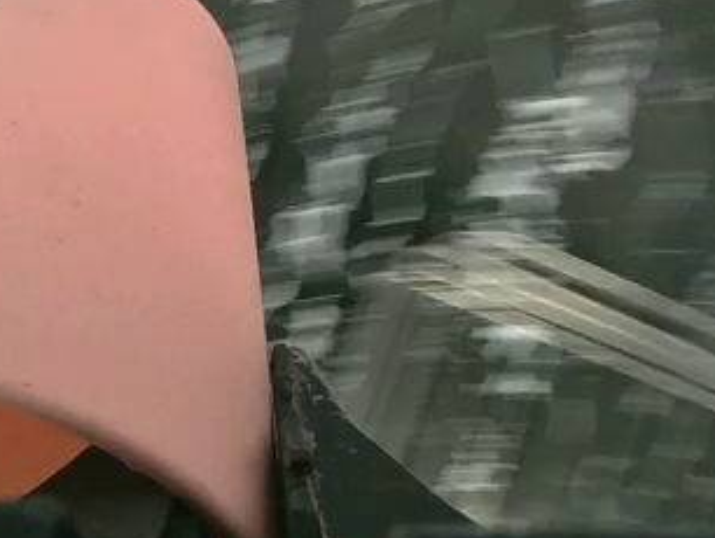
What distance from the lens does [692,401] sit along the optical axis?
545 mm

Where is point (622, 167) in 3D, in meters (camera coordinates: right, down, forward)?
(0.148, -0.058, 0.529)

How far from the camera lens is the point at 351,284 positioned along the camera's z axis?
476 mm

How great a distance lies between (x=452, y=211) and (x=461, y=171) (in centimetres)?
2.2

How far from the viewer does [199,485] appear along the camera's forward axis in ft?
0.28

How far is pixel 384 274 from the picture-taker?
48.2 cm

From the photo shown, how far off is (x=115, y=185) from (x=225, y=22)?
35.8 centimetres

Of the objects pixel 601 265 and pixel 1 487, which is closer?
pixel 1 487

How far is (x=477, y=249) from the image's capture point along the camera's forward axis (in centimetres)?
50.0

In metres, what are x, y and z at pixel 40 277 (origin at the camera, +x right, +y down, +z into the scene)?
(-0.032, 0.001, 0.089)

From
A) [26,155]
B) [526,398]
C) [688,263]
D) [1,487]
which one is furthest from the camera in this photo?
[688,263]

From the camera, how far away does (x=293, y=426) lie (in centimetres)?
10.5

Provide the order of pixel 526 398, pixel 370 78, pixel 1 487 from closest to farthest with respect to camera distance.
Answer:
pixel 1 487 → pixel 370 78 → pixel 526 398

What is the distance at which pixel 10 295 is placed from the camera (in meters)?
0.08

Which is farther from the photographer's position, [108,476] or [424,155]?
[424,155]

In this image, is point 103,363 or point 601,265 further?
point 601,265

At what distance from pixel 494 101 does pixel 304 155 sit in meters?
0.11

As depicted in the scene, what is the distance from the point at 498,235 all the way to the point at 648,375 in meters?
0.12

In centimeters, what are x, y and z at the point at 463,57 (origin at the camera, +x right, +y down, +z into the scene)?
(5.7, -11.4, 49.6)

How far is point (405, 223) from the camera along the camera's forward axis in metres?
0.49

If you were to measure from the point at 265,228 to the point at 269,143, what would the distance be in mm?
43

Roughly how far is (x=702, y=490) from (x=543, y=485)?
0.10m

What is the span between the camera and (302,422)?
105 millimetres
